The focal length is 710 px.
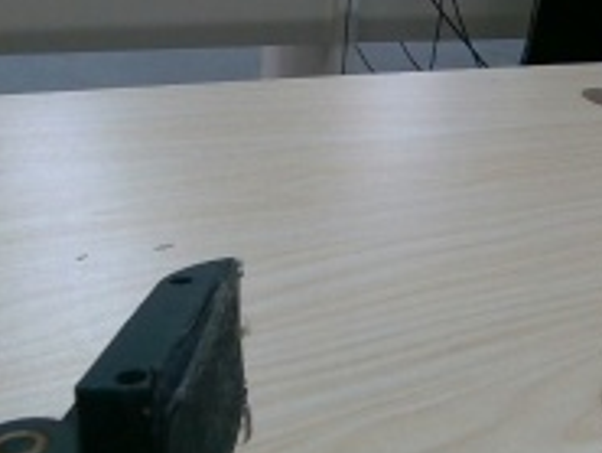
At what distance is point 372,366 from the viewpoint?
0.792ft

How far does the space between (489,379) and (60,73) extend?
1474 mm

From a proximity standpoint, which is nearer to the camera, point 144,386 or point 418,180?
point 144,386

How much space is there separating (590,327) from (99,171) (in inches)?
9.59

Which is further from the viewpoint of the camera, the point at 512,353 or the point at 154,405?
the point at 512,353

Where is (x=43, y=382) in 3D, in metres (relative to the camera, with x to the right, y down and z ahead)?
(-0.080, 0.049, 0.229)

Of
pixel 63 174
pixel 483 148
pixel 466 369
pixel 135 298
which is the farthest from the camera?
pixel 483 148

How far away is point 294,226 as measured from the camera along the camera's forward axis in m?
0.32

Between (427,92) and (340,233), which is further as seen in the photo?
(427,92)

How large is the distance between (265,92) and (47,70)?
1190mm

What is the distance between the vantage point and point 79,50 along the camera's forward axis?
5.045ft

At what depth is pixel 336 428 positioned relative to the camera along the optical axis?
0.706ft

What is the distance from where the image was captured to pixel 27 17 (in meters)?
1.47

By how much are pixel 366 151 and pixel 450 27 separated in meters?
1.45

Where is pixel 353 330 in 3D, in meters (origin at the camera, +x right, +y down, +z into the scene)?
(0.020, 0.038, 0.258)

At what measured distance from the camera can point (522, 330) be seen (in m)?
0.26

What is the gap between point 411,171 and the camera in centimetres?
38.2

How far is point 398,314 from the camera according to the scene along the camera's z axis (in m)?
0.27

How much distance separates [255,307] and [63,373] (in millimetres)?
70

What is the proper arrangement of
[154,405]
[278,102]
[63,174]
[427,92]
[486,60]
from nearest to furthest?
[154,405] < [63,174] < [278,102] < [427,92] < [486,60]

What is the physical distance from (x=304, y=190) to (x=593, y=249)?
0.469ft

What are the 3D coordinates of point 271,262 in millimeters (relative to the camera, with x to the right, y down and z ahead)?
(-11, 15, 297)

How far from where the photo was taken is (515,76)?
0.55 meters
